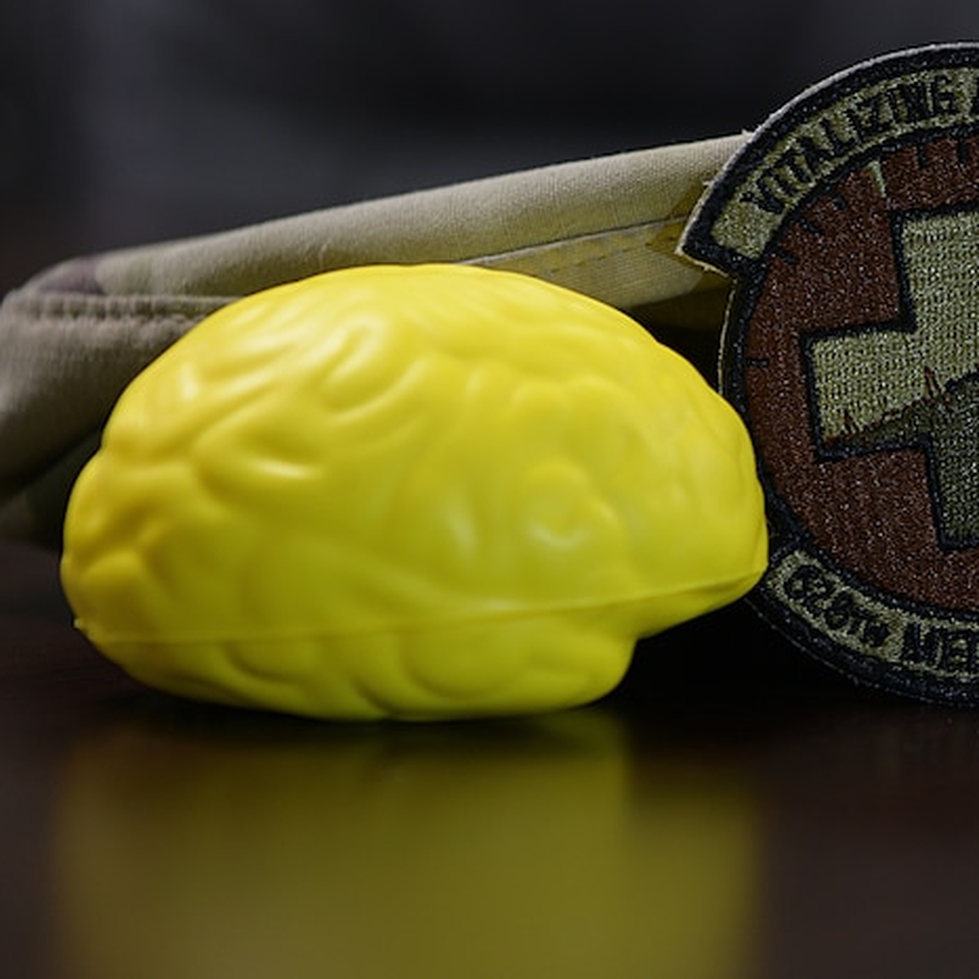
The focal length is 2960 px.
how long is the yellow brain stress ball at 410,498
No need to be exact.
Taking its longest dimension, the yellow brain stress ball at 410,498 measures about 86 mm.
What depth would a depth sensor at the camera report for the yellow brain stress ball at 410,498? No need to be exact.
The yellow brain stress ball at 410,498 appears at a camera distance of 365 mm.
